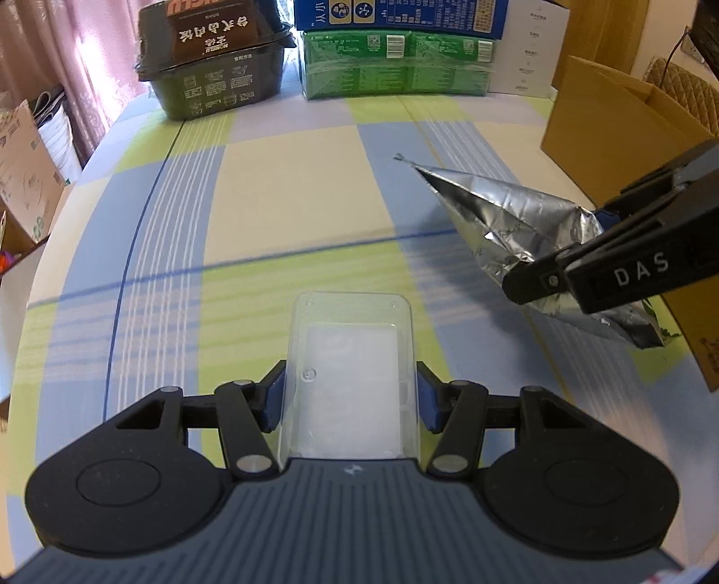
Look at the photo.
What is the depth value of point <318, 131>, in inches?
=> I'd say 13.1 inches.
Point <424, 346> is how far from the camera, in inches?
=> Looks like 7.7 inches.
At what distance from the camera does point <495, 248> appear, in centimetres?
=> It's about 16.0 centimetres away.
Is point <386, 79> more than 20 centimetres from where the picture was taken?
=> Yes.
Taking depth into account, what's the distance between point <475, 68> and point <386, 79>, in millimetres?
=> Around 129 millimetres, point to point.
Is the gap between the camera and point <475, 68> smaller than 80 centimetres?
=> Yes.
